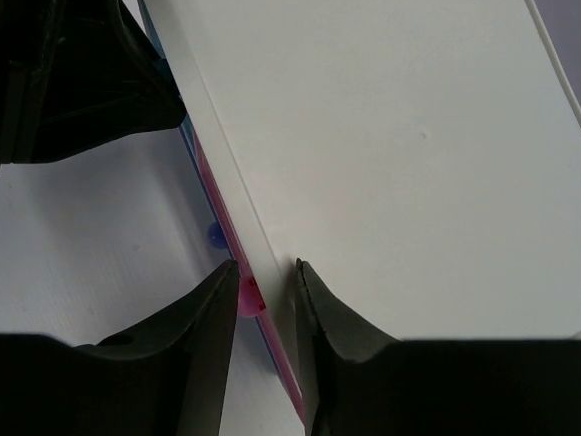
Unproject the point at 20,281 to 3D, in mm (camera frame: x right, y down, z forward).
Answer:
(-191, 45, 269)

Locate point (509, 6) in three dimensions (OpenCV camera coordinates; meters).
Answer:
(0.100, -0.096, 0.181)

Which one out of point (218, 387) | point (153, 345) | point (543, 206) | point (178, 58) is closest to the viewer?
point (153, 345)

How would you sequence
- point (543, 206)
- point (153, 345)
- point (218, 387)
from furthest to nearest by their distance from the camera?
point (543, 206) > point (218, 387) > point (153, 345)

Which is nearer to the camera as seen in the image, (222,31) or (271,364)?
(222,31)

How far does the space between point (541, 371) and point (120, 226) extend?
0.29 meters

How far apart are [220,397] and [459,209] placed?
11.7cm

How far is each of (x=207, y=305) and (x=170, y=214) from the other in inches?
8.34

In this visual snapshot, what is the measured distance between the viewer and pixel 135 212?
29.0cm

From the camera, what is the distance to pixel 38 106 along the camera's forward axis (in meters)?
0.12

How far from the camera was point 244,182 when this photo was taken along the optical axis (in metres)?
0.15

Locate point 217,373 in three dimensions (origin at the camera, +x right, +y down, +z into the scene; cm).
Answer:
(-1.9, 4.1, 10.1)

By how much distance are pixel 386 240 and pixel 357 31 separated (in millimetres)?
88

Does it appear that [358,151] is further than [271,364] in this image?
No

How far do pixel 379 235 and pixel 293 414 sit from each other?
20.5cm

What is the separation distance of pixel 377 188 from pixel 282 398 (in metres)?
0.21

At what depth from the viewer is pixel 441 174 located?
162 millimetres

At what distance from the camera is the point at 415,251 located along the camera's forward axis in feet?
0.51

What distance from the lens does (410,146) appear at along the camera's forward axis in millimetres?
161

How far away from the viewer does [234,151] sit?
147 millimetres

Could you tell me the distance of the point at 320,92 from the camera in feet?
0.52

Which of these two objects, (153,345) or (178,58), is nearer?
(153,345)

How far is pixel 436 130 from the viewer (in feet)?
0.54
